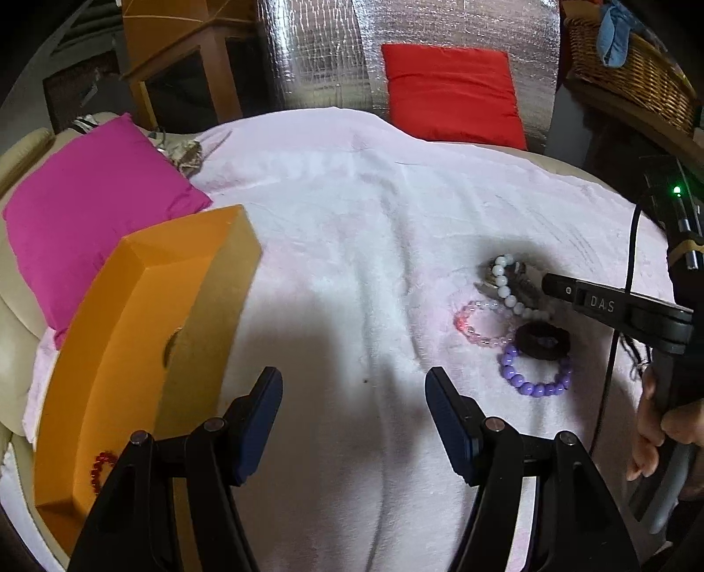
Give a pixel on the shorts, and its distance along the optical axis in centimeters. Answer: not in frame
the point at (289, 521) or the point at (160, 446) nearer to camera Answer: the point at (160, 446)
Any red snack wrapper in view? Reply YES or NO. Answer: NO
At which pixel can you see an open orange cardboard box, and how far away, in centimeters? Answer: (132, 335), 22cm
